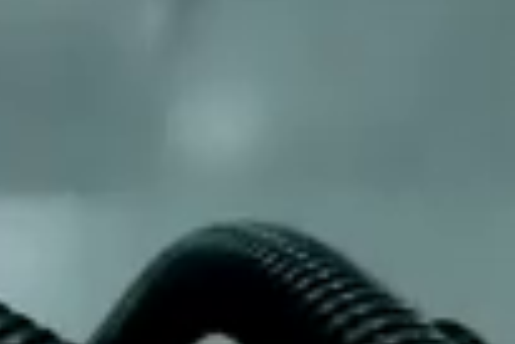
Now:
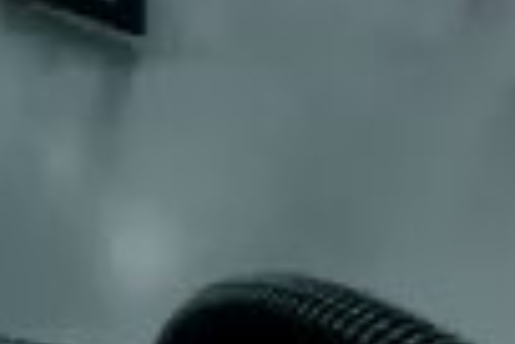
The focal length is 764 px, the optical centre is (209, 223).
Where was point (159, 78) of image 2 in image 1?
out of view
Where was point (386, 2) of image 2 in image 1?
out of view
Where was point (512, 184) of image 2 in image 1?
out of view
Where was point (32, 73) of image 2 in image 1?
out of view
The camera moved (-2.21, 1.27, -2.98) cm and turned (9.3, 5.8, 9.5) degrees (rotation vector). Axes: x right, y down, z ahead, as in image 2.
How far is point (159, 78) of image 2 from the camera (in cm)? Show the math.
In image 1: out of view, so can't triangulate
Depth ≈ 126.0 cm
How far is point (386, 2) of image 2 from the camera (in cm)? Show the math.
In image 1: out of view, so can't triangulate
Depth ≈ 175.0 cm
